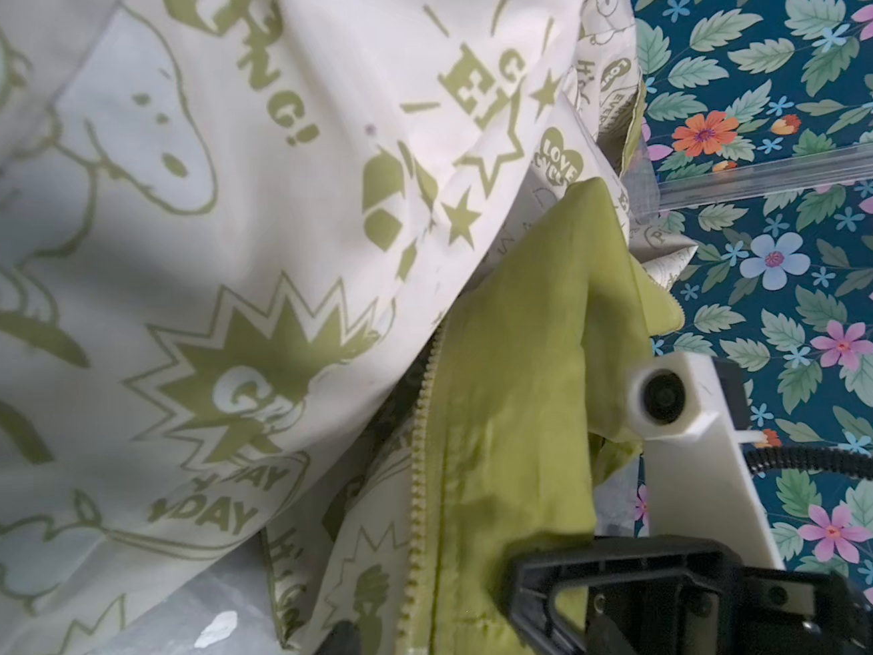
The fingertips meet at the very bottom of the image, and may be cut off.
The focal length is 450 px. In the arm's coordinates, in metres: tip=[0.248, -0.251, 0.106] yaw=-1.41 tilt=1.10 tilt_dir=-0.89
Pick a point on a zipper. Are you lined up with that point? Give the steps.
Zipper: at (417, 511)
Where the gripper would land if lowered straight down: (213, 559)
Error right in the image ≈ 0.021 m
Error up in the image ≈ 0.018 m
Image right, in the arm's axes = (cos(yaw), sin(yaw)) = (cos(-1.41), sin(-1.41)) = (0.160, -0.987)
Image up, in the arm's axes = (-sin(yaw), cos(yaw)) = (0.987, 0.160)
Move = error right × image right + error up × image up = 0.021 × (0.160, -0.987) + 0.018 × (0.987, 0.160) = (0.021, -0.018) m
New position = tip + move = (0.248, -0.251) + (0.021, -0.018) = (0.269, -0.269) m
Length of the move = √(0.021² + (-0.018)²) = 0.028 m
Lined up (within 0.02 m)? 0.028 ≥ 0.02, so no
